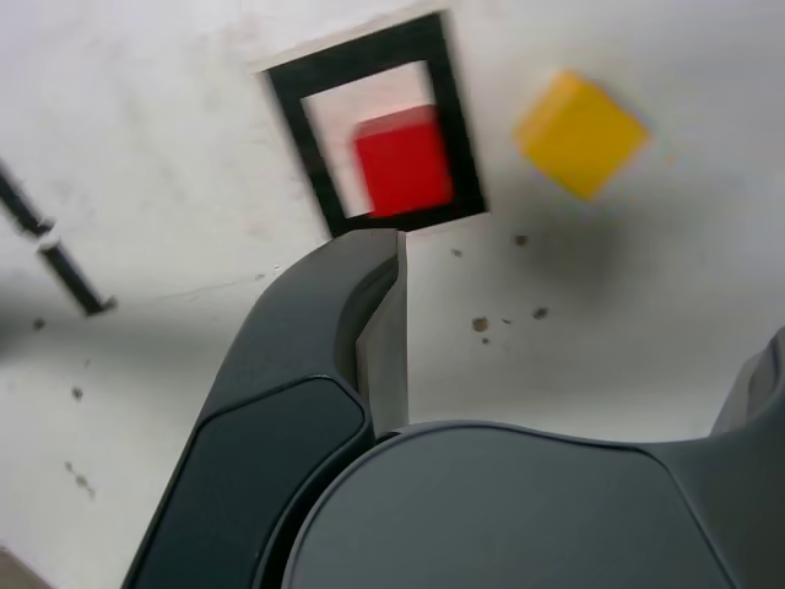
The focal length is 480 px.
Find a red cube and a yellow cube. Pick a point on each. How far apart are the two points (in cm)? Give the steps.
Red cube: pixel (402, 163), depth ~ 23.1 cm
Yellow cube: pixel (580, 131), depth ~ 23.4 cm
Difference in the image plane ~ 8.9 cm
Depth difference = 23.4 - 23.1 = 0.3 cm
Total distance = sqrt(difference in the image plane**2 + depth difference**2) = sqrt(8.9**2 + 0.3**2) = 8.9 cm
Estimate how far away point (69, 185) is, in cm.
28.4
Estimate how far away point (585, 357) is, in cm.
32.6
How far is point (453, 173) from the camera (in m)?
0.266
